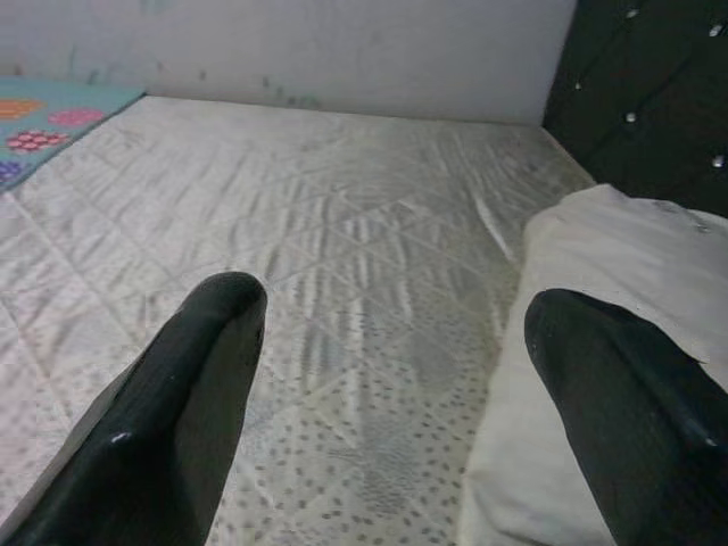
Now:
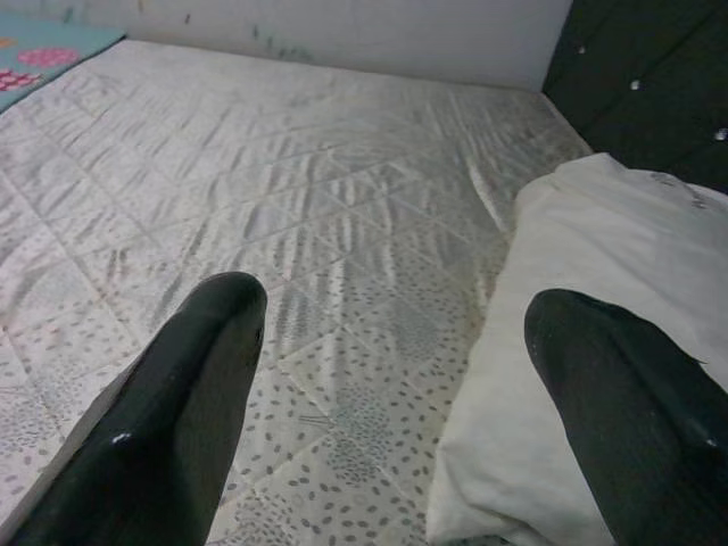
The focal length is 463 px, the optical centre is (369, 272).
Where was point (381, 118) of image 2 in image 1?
[389, 159]
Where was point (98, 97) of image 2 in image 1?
[122, 151]
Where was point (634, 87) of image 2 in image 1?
[630, 119]
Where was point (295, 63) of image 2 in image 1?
[304, 110]
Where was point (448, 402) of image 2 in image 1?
[471, 431]
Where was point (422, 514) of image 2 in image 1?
[453, 543]
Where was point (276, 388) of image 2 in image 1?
[304, 423]
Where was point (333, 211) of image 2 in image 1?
[349, 249]
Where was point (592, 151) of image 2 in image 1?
[594, 182]
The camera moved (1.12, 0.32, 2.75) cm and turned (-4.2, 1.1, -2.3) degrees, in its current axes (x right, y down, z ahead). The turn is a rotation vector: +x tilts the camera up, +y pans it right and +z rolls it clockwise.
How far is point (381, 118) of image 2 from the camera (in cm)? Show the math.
Same point in image 1: (389, 159)
Lens distortion: small
With the camera's turn undone = (389, 159) rotated by (4.2, -1.1, 2.3) degrees = (386, 123)
Shift in x = 386 - 381 = 5 px, too small to triangulate
Estimated depth ~ 107.9 cm
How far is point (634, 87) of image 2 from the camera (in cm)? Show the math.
Same point in image 1: (630, 119)
Lens distortion: small
With the camera's turn undone = (630, 119) rotated by (4.2, -1.1, 2.3) degrees = (632, 93)
Shift in y = 93 - 87 = 6 px, too small to triangulate
Estimated depth ~ 95.8 cm
